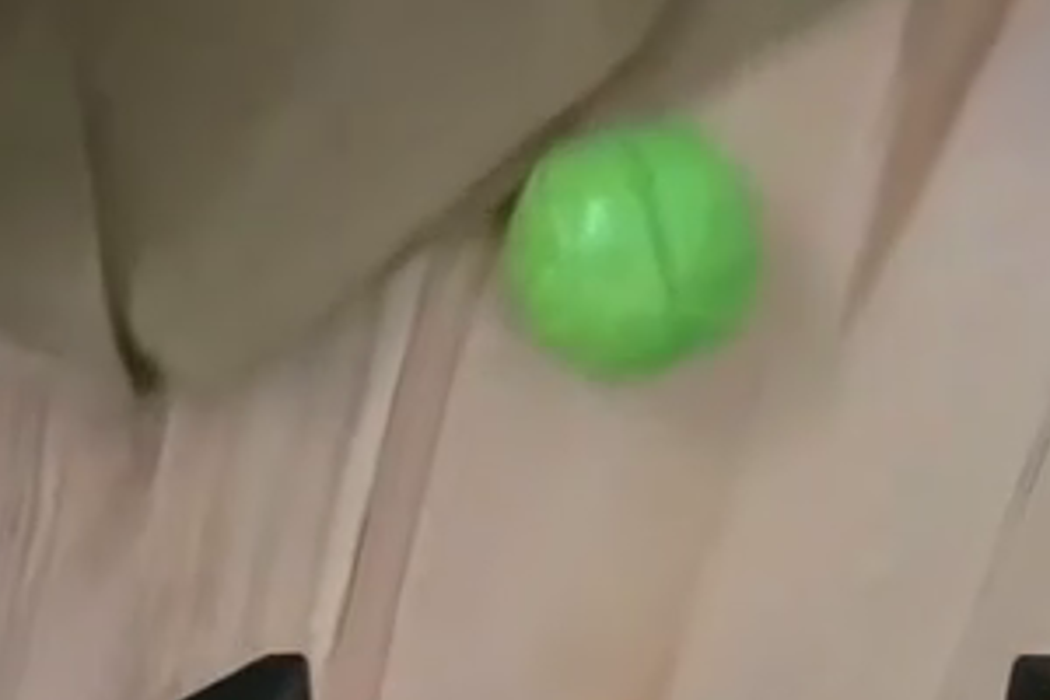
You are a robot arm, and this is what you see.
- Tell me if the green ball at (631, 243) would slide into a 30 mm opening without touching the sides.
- No.
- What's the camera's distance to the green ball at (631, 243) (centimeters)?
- 21.8 cm.
